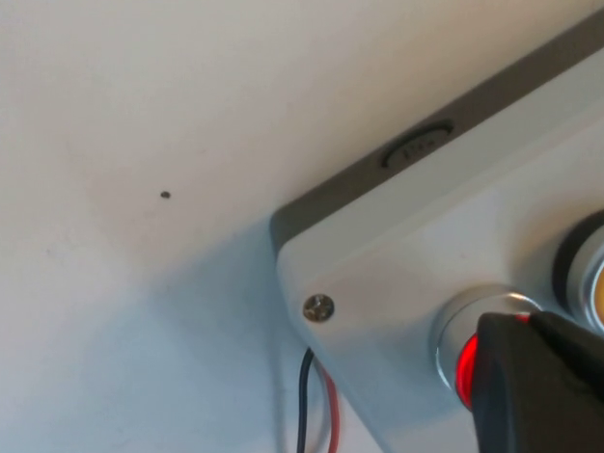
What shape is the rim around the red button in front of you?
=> It is round.
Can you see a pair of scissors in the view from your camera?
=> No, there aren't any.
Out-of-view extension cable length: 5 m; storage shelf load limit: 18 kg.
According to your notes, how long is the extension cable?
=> 5 m
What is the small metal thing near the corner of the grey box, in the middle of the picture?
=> It is a screw.
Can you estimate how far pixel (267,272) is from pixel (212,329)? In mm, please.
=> 27 mm
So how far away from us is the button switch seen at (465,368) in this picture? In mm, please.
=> 118 mm
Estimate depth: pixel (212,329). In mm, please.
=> 191 mm
